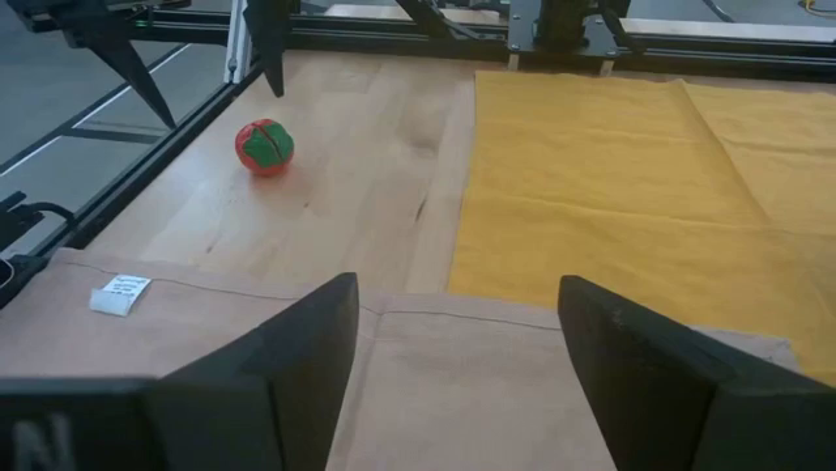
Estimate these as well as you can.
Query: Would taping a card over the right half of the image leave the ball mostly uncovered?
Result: Yes
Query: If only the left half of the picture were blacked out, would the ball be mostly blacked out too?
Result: Yes
